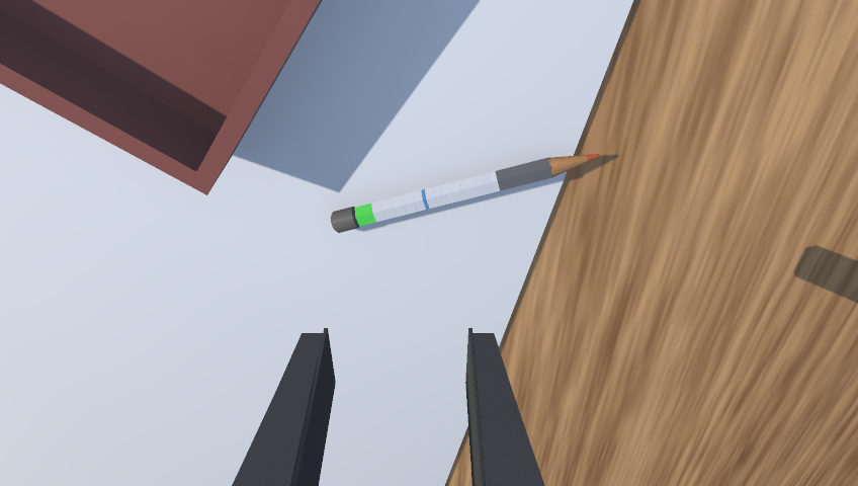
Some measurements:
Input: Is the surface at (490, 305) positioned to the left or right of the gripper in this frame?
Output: right
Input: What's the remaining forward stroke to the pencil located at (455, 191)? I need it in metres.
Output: ~0.104 m
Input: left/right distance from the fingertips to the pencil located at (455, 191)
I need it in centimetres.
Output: right by 1.4 cm
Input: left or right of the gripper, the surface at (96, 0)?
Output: left
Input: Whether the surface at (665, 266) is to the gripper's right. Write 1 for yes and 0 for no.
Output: 1
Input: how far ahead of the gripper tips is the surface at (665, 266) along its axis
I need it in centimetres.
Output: ~11.3 cm
